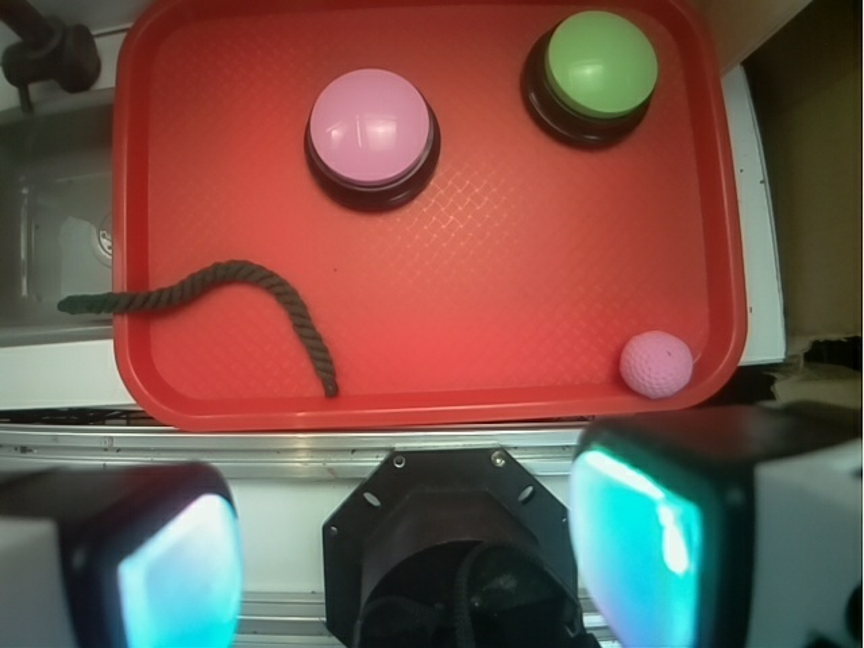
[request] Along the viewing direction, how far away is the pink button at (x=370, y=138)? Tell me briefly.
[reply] Measured from the camera, the pink button at (x=370, y=138) is 25.5 cm away.
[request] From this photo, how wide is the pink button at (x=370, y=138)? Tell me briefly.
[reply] Width-wise, the pink button at (x=370, y=138) comes in at 7.2 cm.
